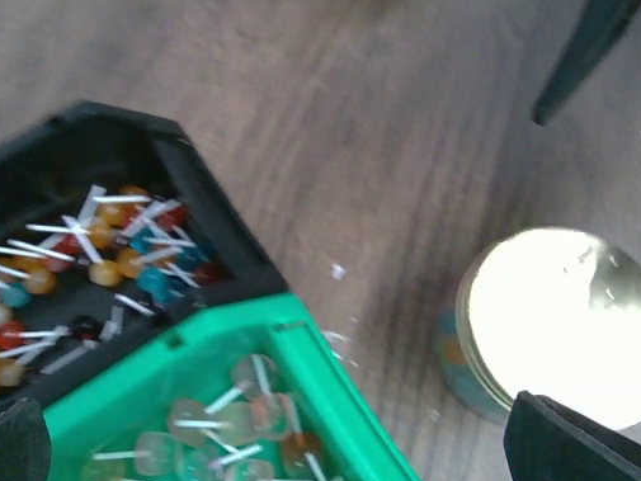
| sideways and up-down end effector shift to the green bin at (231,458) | 2 centimetres to the left and 12 centimetres down |
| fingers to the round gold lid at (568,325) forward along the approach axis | 10 centimetres |
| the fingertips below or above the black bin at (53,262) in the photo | below |
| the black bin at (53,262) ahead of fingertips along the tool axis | 17 centimetres |
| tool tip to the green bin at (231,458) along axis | 10 centimetres |
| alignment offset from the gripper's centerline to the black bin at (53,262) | 12 centimetres to the left and 5 centimetres down |
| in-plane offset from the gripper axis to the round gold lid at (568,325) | 12 centimetres to the right and 4 centimetres down |
